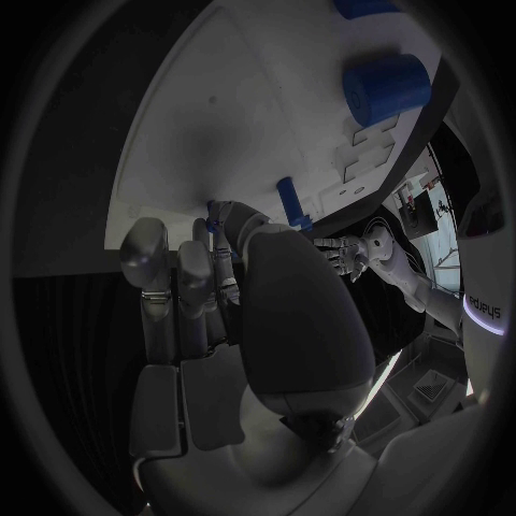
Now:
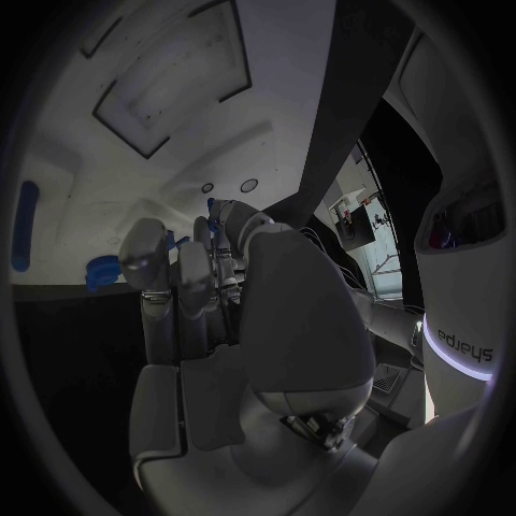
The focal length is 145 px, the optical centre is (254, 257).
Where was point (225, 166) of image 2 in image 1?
[355, 182]
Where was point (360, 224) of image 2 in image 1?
[423, 211]
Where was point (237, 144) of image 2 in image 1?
[364, 173]
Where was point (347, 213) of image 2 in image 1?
[411, 198]
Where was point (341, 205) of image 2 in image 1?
[404, 190]
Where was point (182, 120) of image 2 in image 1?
[360, 171]
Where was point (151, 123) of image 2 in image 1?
[353, 172]
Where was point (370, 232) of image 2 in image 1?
[433, 221]
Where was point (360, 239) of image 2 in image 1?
[423, 227]
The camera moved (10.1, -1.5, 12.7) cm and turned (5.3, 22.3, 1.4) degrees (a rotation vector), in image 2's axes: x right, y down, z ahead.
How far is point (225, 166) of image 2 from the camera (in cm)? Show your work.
Match in image 1: (355, 182)
Lens distortion: too large to triangulate
Depth by eye ≈ 11.7 cm
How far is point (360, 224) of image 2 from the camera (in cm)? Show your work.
Match in image 1: (423, 211)
Lens distortion: too large to triangulate
Depth by eye ≈ 134.3 cm
